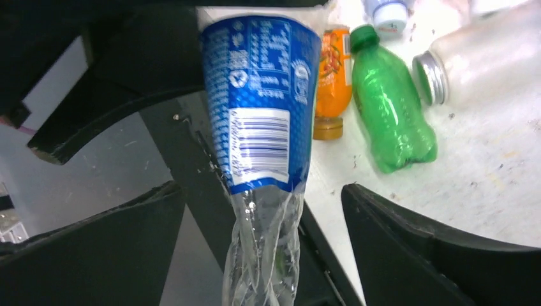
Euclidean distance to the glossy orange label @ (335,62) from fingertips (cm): 17.7
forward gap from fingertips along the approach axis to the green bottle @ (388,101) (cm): 13.2
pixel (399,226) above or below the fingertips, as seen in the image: below
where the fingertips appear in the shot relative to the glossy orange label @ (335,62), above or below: below
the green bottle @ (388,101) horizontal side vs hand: right
